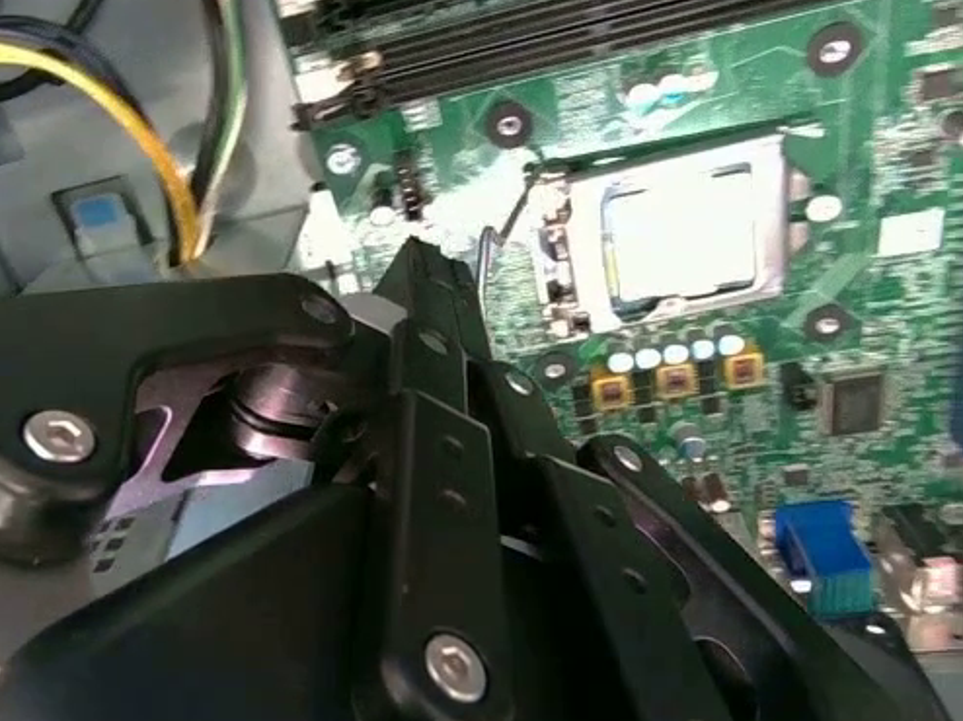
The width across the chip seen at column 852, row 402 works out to 18 millimetres.
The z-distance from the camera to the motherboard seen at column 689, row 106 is 187 millimetres.
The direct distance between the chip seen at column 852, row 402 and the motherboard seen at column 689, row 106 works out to 106 millimetres.
